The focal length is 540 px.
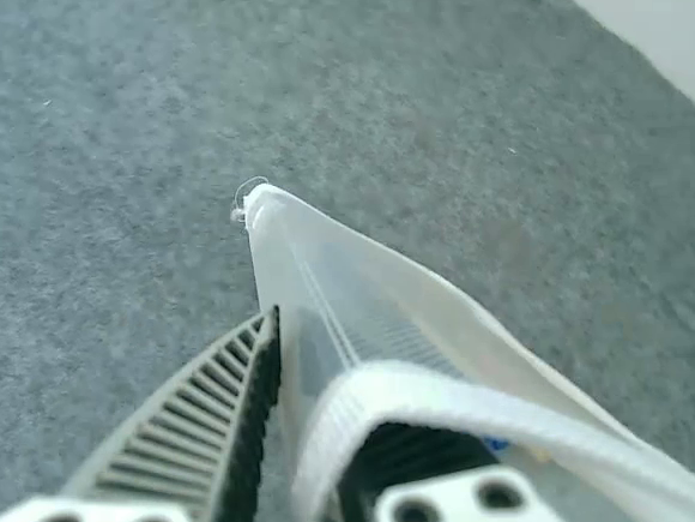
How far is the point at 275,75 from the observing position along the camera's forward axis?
1.215ft

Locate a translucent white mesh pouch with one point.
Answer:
(357, 299)

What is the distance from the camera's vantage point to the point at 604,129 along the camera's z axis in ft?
1.336

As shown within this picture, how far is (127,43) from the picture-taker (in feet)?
1.176

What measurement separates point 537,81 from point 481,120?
6.3 centimetres

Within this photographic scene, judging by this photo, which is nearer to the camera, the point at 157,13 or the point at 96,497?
the point at 96,497

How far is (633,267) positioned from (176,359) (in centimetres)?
30.2

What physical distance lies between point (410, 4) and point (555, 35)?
0.389 ft

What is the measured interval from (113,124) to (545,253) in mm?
291

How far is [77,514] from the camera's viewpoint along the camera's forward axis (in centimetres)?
7.3

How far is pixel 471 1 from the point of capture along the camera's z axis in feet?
1.395

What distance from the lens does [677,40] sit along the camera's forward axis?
0.416m

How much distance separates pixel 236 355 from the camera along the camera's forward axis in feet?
0.405

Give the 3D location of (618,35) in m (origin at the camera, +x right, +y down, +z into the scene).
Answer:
(0.220, -0.182, 0.442)

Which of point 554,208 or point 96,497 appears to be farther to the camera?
point 554,208

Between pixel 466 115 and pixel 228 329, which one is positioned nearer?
pixel 228 329

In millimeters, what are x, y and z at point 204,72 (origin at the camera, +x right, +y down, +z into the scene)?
(-95, -125, 362)

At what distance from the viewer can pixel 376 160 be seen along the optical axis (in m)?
0.363
